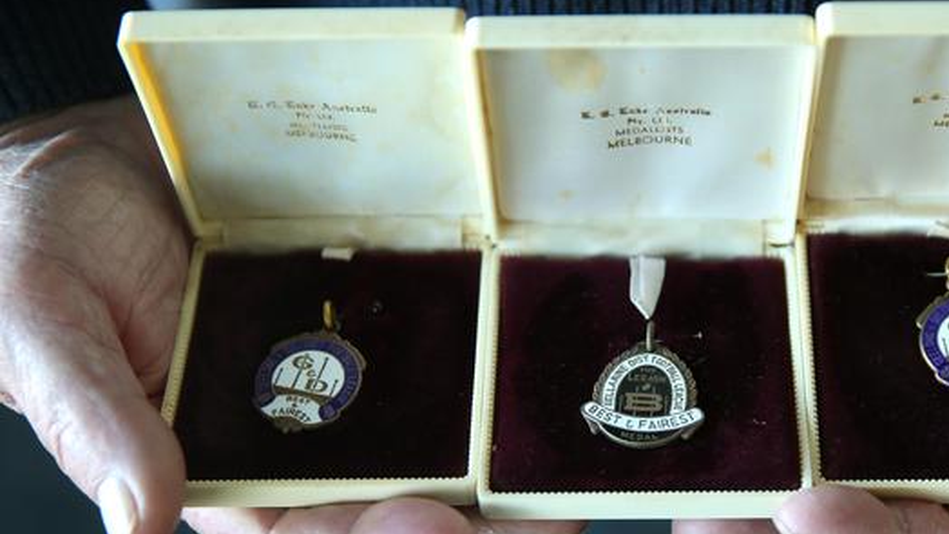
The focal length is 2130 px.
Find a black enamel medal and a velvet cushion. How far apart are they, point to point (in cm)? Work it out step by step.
Black enamel medal: pixel (645, 381), depth ≈ 48.7 cm
Velvet cushion: pixel (386, 335), depth ≈ 50.5 cm
Gap in the image plane ≈ 6.2 cm
Depth gap = 50.5 − 48.7 = 1.8 cm
Total distance = √(gap in the image plane² + depth gap²) = √(6.2² + 1.8²) = 6.5 cm
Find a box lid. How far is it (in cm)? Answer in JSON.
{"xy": [308, 114], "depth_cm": 49.3}
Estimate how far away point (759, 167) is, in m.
0.500
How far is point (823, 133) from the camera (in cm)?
49.4
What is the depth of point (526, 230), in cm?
51.3
